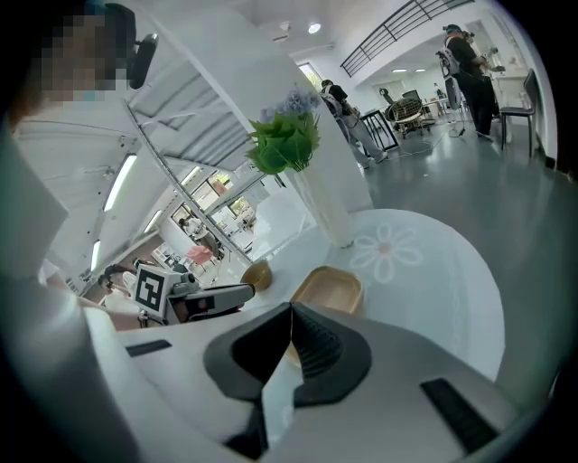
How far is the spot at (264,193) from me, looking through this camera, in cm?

450.6 cm

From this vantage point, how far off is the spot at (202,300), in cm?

17.1 cm

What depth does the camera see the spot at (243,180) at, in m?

0.652 m

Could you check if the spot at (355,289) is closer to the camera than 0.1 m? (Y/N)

N

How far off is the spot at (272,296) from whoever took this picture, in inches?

13.8 in

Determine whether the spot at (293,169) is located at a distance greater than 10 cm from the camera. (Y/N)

Y

